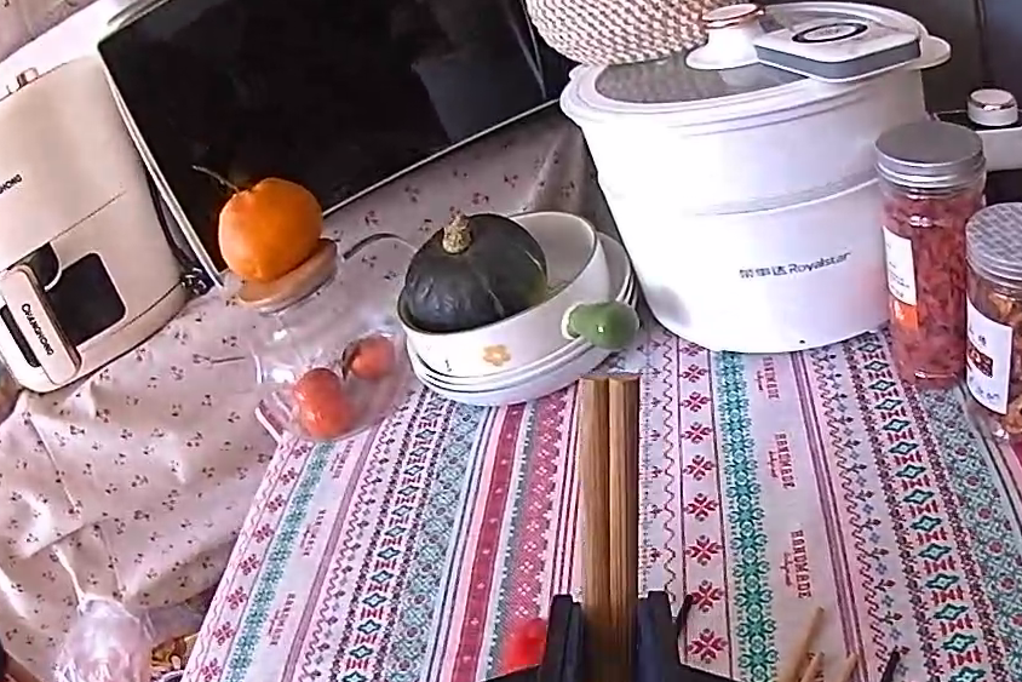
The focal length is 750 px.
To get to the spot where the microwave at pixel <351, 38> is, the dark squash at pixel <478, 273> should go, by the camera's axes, 0.130 m left, 0.225 m up and 0.055 m forward.
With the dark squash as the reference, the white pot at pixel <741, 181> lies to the right in the picture.
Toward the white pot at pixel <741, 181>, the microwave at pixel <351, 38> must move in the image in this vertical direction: down.
